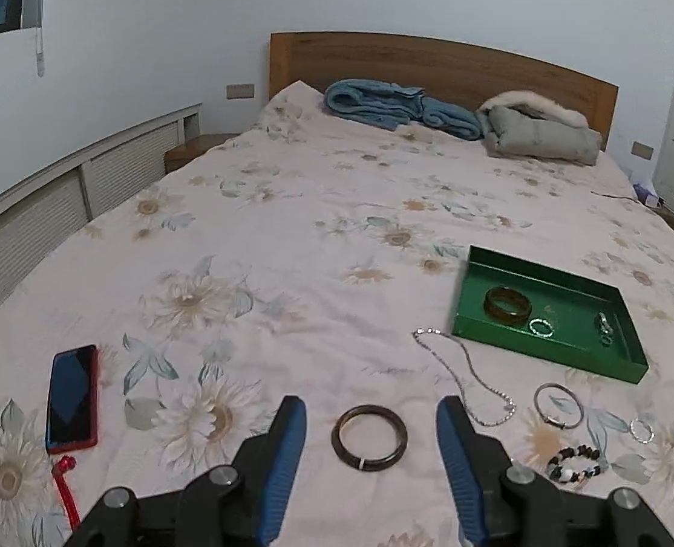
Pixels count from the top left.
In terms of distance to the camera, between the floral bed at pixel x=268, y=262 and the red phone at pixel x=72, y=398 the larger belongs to the floral bed.
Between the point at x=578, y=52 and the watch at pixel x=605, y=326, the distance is 179 centimeters.
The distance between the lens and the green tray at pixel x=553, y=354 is 42 centimeters.
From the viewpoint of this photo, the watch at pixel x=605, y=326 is 48 centimeters away.
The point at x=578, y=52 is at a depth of 140 centimeters.
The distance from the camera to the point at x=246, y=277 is 58 centimeters.
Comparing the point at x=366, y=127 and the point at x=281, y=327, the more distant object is the point at x=366, y=127.
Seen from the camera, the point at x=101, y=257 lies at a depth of 59 centimeters.
